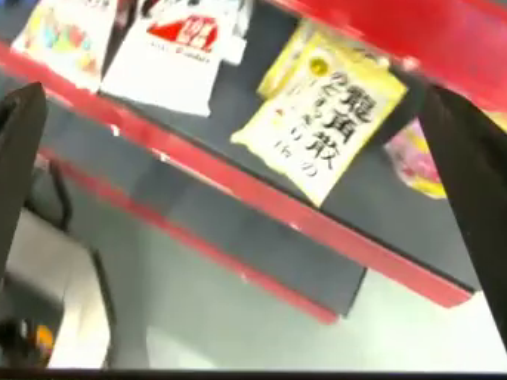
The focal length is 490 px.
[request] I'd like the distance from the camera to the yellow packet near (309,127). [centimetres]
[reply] 58.5 centimetres
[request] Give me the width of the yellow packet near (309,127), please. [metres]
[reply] 0.117 metres
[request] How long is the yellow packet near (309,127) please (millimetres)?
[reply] 178 millimetres
